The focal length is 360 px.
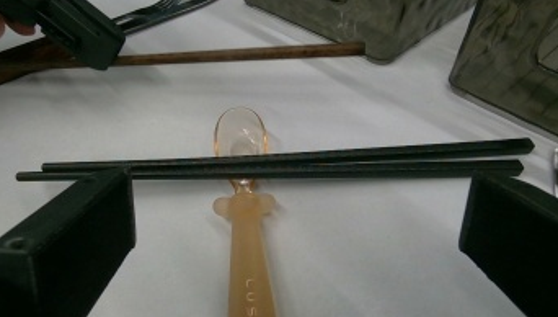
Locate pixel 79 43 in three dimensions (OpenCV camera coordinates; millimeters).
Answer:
(-115, -66, 196)

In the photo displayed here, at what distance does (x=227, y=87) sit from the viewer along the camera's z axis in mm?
226

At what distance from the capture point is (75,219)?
62 millimetres

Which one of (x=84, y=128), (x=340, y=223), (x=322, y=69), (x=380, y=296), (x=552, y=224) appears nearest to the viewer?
(x=552, y=224)

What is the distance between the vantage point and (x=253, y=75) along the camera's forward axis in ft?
0.762

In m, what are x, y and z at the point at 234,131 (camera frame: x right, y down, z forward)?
(-0.025, -0.015, 0.198)

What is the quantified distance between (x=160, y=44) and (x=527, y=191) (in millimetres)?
254

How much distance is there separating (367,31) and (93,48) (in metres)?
0.165

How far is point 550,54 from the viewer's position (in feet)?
0.553

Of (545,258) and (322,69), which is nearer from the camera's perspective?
(545,258)

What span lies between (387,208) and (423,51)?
13.1 cm

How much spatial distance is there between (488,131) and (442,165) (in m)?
0.042

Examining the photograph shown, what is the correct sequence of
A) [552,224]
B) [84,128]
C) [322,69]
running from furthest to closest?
[322,69], [84,128], [552,224]

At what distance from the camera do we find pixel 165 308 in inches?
5.36

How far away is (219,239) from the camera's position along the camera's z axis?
6.10 inches

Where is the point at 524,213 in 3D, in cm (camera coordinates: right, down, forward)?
(5.2, 1.2, 7.8)

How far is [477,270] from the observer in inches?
5.57

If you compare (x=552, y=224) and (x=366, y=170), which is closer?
(x=552, y=224)

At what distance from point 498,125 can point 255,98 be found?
0.439ft

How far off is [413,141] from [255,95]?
3.74 inches

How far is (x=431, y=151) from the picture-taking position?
174mm

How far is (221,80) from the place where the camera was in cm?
23.1

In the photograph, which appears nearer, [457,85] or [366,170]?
[366,170]
